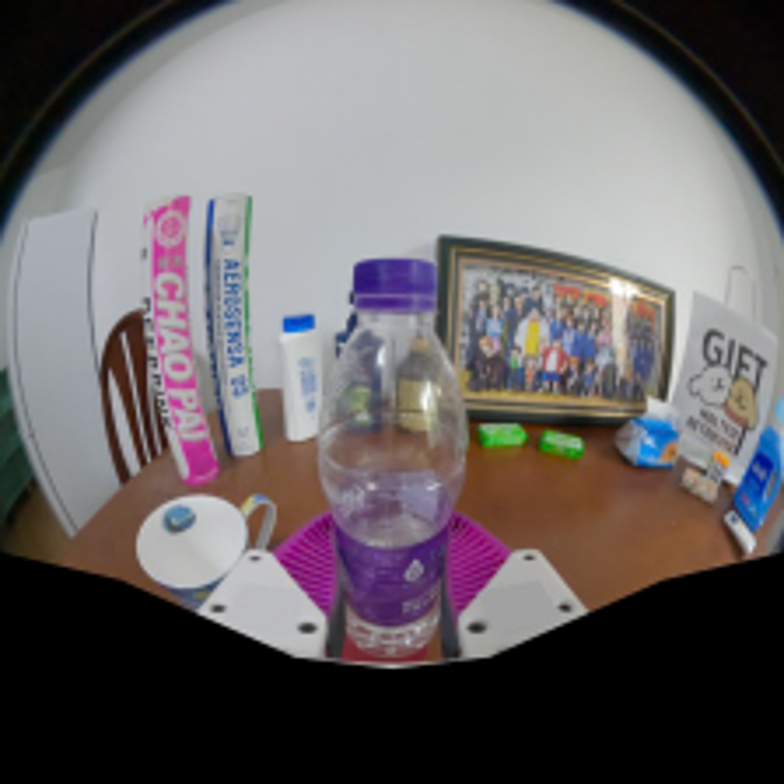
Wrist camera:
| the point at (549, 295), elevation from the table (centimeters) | 25.9 |
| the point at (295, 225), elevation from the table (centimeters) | 38.0 |
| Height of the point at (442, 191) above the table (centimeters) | 45.6 |
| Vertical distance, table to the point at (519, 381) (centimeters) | 8.6 |
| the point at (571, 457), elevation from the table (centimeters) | 0.0 |
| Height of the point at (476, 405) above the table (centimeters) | 3.3 |
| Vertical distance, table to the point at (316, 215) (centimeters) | 39.8 |
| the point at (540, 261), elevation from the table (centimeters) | 32.3 |
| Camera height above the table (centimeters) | 26.6 |
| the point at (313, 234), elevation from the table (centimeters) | 35.6 |
